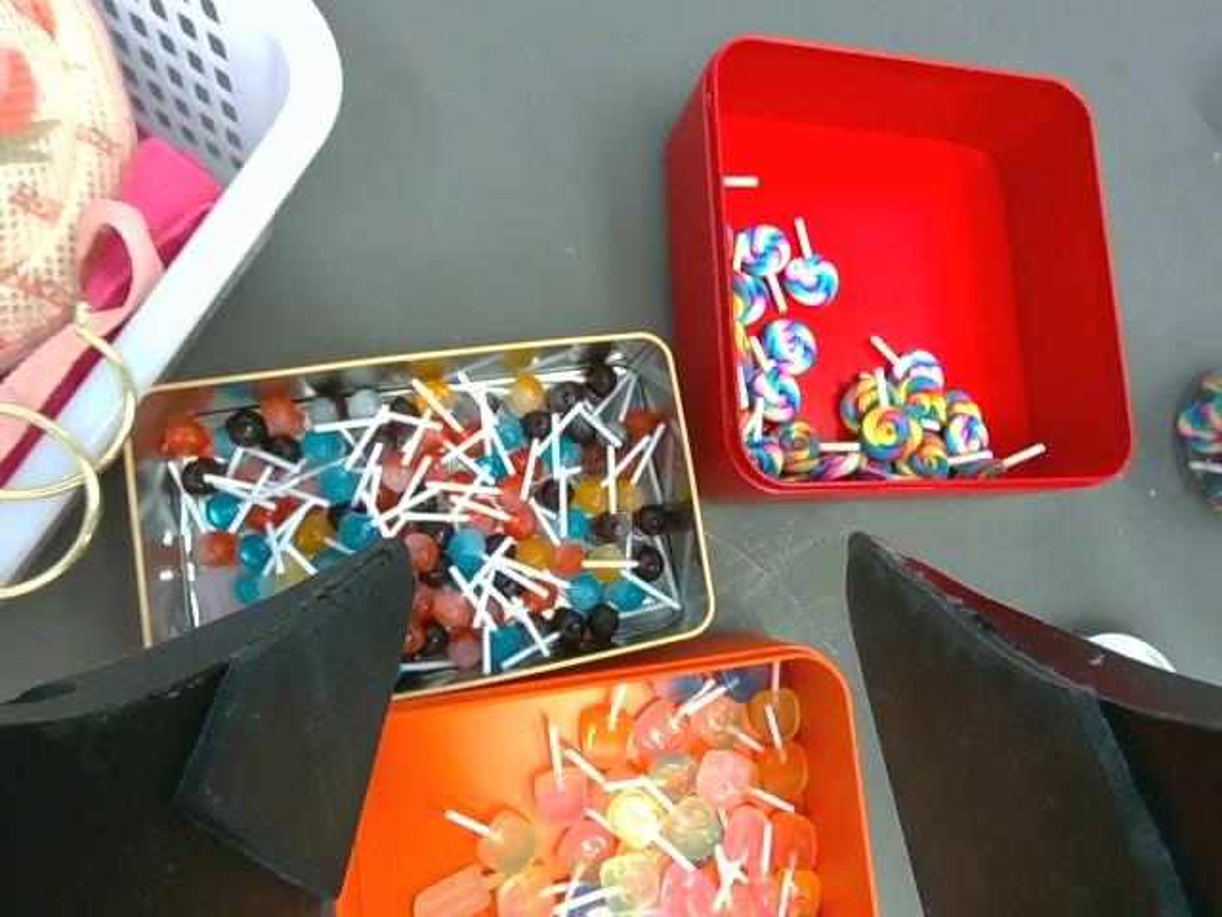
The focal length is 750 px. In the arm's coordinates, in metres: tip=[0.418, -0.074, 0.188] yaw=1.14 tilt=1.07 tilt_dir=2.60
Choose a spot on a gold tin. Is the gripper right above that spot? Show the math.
Gold tin: pixel (184, 593)
Where the gripper would land: (552, 578)
Error right in the picture ≈ -0.137 m
Error up in the picture ≈ -0.007 m
Picture right, in the arm's axes = (cos(yaw), sin(yaw)) = (cos(1.14), sin(1.14)) = (0.418, 0.909)
Picture up, in the arm's axes = (-sin(yaw), cos(yaw)) = (-0.909, 0.418)
Move = error right × picture right + error up × picture up = -0.137 × (0.418, 0.909) + (-0.007) × (-0.909, 0.418) = (-0.051, -0.127) m
New position = tip + move = (0.418, -0.074) + (-0.051, -0.127) = (0.367, -0.201) m
Distance to move = √((-0.051)² + (-0.127)²) = 0.137 m
Lined up (within 0.02 m)? 0.137 ≥ 0.02, so no
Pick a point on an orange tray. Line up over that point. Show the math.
Orange tray: pixel (468, 753)
Where the gripper would land: (552, 578)
Error right in the picture ≈ -0.030 m
Error up in the picture ≈ -0.068 m
Picture right, in the arm's axes = (cos(yaw), sin(yaw)) = (cos(1.14), sin(1.14)) = (0.418, 0.909)
Picture up, in the arm's axes = (-sin(yaw), cos(yaw)) = (-0.909, 0.418)
Move = error right × picture right + error up × picture up = -0.030 × (0.418, 0.909) + (-0.068) × (-0.909, 0.418) = (0.049, -0.056) m
New position = tip + move = (0.418, -0.074) + (0.049, -0.056) = (0.467, -0.130) m
Distance to move = √(0.049² + (-0.056)²) = 0.074 m
Lined up before moving (within 0.02 m)? 0.074 ≥ 0.02, so no
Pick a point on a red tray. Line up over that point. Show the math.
Red tray: pixel (944, 182)
Where the gripper would land: (552, 578)
Error right in the picture ≈ 0.196 m
Error up in the picture ≈ 0.200 m
Picture right, in the arm's axes = (cos(yaw), sin(yaw)) = (cos(1.14), sin(1.14)) = (0.418, 0.909)
Picture up, in the arm's axes = (-sin(yaw), cos(yaw)) = (-0.909, 0.418)
Move = error right × picture right + error up × picture up = 0.196 × (0.418, 0.909) + 0.200 × (-0.909, 0.418) = (-0.100, 0.262) m
New position = tip + move = (0.418, -0.074) + (-0.100, 0.262) = (0.318, 0.188) m
Distance to move = √((-0.100)² + 0.262²) = 0.280 m
Lined up before moving (within 0.02 m)? 0.280 ≥ 0.02, so no
